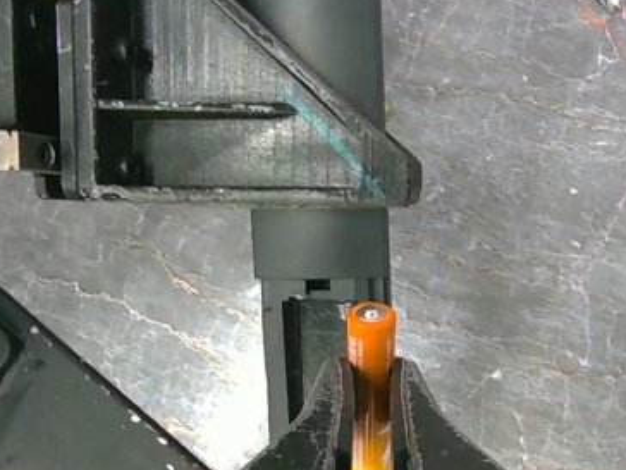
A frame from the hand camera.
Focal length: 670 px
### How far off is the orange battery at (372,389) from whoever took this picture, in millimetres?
140 millimetres

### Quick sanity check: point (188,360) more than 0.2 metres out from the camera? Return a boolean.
true

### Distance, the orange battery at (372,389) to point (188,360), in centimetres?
22.5 centimetres

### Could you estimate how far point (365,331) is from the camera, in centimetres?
13.6 centimetres

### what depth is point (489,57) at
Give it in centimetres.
34.4 centimetres

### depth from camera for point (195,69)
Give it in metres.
0.184 metres

